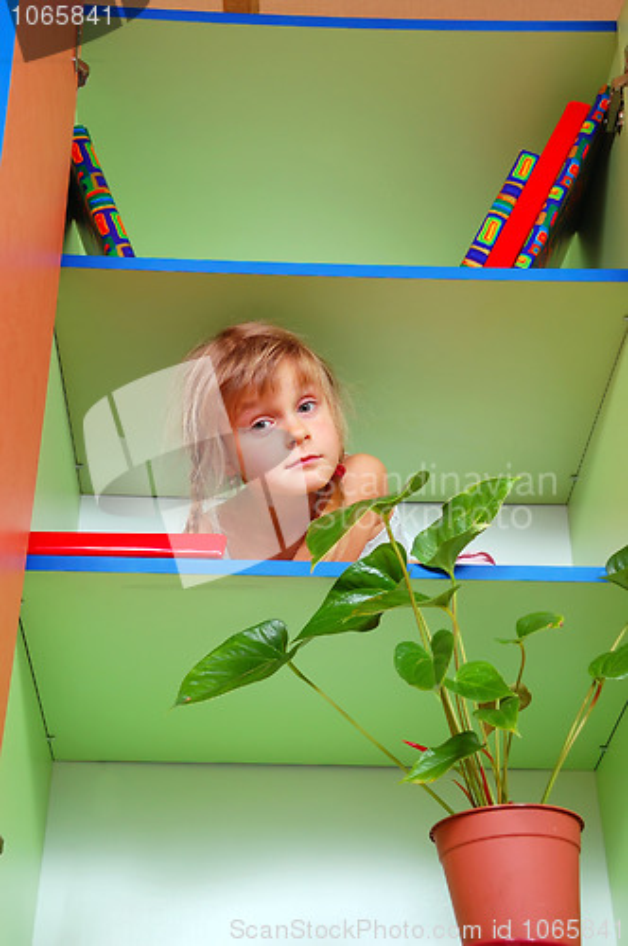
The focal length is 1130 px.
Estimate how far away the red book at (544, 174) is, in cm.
142.8
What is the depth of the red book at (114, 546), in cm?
114.3
